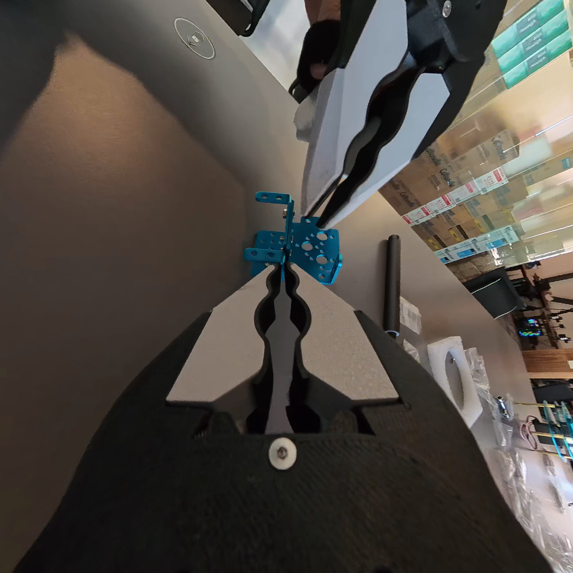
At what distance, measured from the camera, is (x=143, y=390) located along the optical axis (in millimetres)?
67

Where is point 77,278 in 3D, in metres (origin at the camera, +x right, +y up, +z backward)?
(-0.097, 0.004, -0.111)

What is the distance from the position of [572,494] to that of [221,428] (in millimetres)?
1138

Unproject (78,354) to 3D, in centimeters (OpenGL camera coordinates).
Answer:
(-9.0, -3.0, -10.4)

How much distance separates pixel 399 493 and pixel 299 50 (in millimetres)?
2525

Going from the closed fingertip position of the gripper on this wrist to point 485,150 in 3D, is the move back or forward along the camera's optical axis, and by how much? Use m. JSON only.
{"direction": "forward", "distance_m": 2.100}

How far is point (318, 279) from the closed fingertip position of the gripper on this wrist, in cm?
2.4

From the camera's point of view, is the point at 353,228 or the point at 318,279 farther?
the point at 353,228

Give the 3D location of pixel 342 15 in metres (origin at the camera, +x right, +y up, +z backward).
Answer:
(0.024, 0.116, -0.103)

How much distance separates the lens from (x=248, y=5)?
1.474m

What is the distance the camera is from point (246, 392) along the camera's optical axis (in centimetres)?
6.8

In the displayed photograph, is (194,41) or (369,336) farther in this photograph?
(194,41)

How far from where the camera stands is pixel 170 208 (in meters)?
0.150

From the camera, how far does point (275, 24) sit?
5.553 feet

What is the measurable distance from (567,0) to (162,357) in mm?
2815

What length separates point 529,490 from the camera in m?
0.444

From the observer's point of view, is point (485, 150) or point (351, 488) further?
point (485, 150)

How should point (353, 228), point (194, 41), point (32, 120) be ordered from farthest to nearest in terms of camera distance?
point (353, 228) → point (194, 41) → point (32, 120)

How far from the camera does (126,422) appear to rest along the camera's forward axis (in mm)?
60

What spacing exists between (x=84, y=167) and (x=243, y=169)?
10.9cm

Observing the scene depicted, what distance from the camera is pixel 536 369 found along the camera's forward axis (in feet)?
9.445

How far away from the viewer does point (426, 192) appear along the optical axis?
8.942ft

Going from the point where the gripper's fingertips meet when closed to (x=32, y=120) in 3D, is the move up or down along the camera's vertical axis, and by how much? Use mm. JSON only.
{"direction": "up", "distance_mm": 67}

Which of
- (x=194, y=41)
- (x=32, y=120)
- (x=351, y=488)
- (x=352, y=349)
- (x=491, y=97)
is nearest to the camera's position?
(x=351, y=488)

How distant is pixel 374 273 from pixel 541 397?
10.831 ft

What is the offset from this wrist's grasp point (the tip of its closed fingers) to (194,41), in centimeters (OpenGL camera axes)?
(-7.6, 19.5, -5.1)

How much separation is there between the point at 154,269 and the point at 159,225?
28 millimetres
